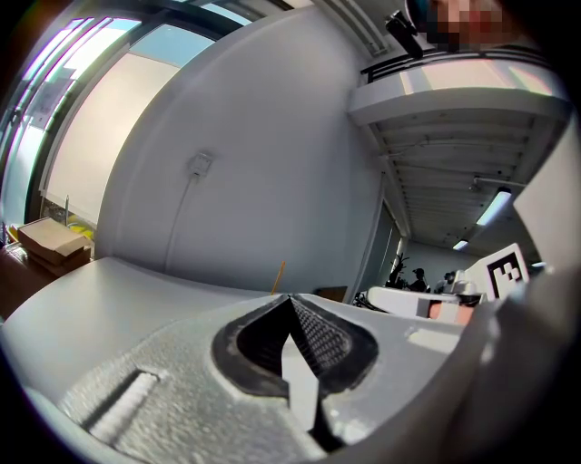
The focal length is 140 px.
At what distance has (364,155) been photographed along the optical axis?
130.3cm

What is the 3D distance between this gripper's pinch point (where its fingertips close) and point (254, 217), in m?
0.651

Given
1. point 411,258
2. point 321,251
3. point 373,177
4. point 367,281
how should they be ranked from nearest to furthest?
point 321,251 < point 373,177 < point 367,281 < point 411,258

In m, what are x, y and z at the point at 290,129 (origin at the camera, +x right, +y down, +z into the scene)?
(-0.005, -0.635, 0.740)

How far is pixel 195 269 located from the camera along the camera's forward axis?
572 mm

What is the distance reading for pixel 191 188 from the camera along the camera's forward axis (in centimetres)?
51.6

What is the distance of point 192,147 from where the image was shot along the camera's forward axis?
478 millimetres

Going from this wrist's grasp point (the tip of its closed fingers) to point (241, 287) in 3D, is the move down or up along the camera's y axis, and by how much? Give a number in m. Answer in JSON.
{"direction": "down", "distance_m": 0.272}

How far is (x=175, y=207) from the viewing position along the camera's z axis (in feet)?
1.609

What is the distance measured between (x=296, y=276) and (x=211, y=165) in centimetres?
86.5

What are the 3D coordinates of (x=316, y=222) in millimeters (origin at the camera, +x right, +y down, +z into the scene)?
(188, -61, 999)

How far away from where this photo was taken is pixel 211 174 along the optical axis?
1.832ft

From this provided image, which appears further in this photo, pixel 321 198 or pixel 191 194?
pixel 321 198

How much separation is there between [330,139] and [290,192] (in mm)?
606

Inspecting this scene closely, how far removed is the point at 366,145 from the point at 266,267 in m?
1.661

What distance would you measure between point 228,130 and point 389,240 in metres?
3.763

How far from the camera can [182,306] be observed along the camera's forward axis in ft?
1.120

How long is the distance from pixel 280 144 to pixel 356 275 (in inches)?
66.22

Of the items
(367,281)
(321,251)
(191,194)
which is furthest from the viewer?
(367,281)

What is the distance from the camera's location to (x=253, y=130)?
0.622m

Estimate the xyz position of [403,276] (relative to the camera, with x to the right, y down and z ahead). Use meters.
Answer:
(3.780, 1.556, 3.721)

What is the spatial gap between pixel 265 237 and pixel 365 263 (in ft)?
4.879

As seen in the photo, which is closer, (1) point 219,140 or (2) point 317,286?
(1) point 219,140

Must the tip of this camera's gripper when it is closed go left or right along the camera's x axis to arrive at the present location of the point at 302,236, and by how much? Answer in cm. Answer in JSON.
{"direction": "right", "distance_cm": 7.4}

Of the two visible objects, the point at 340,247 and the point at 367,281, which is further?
the point at 367,281

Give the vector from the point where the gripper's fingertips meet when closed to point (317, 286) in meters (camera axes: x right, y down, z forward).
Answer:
(0.223, 0.441, 1.032)

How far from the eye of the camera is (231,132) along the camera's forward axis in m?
0.562
